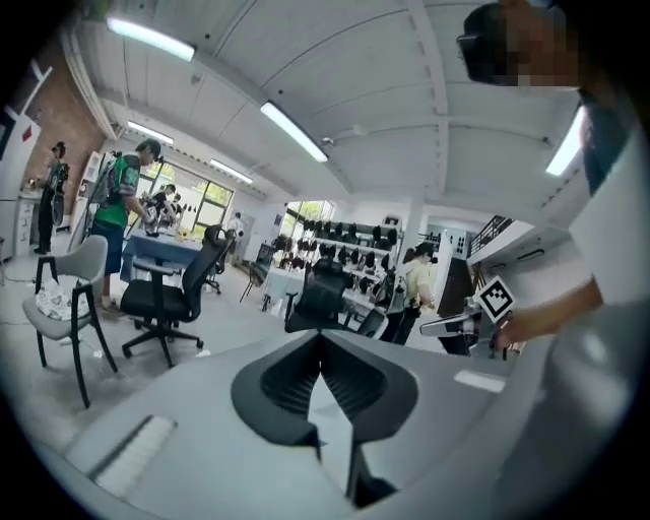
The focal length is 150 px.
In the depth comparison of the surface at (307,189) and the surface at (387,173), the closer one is the surface at (387,173).
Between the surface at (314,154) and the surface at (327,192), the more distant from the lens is the surface at (327,192).
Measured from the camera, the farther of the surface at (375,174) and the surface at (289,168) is the surface at (289,168).
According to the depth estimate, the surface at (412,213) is 256 centimetres from the camera.
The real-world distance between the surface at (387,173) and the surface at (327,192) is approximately 172 centimetres.
